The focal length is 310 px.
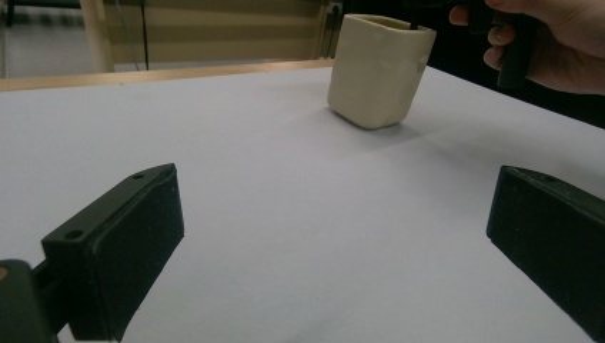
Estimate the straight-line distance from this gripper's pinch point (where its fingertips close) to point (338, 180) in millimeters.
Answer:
155

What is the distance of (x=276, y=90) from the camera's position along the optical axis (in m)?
0.415

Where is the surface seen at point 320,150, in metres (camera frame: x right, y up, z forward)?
(0.017, 0.020, 0.302)

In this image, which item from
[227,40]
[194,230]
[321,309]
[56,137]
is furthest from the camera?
[227,40]

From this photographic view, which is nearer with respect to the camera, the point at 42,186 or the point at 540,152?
the point at 42,186

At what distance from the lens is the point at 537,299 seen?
0.637ft

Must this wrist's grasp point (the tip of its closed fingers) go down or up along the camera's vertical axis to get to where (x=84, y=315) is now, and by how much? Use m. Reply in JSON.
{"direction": "down", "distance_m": 0.026}

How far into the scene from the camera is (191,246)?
0.184 meters

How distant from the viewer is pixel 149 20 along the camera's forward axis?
1.366 metres

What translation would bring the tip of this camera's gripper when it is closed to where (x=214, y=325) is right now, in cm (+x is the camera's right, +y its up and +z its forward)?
(-5.2, -7.2, 3.8)

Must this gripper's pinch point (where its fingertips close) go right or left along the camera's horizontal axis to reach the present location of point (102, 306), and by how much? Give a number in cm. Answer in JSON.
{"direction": "left", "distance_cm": 4.9}

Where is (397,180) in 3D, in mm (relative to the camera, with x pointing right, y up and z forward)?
(85, -8, 279)

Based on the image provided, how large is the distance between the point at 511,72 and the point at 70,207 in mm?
396

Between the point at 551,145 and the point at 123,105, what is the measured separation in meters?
0.522

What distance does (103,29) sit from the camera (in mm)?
1301

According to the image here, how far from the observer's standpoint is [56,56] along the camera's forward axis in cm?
222.6

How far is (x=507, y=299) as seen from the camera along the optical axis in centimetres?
19.0

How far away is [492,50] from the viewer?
32.9cm

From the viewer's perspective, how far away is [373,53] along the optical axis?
309mm

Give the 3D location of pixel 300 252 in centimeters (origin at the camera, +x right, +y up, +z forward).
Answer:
(-0.1, -5.1, 19.5)

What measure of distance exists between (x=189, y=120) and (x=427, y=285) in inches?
10.06

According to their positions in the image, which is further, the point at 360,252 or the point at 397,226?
the point at 397,226

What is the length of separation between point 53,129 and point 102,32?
4.485 ft

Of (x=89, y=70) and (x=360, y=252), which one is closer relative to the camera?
(x=360, y=252)

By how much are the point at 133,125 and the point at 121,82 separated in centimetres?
17.0

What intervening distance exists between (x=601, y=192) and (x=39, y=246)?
1.586 ft

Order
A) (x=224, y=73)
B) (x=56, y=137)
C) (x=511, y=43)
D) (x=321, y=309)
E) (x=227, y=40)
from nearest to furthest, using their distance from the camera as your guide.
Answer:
(x=321, y=309), (x=56, y=137), (x=511, y=43), (x=224, y=73), (x=227, y=40)
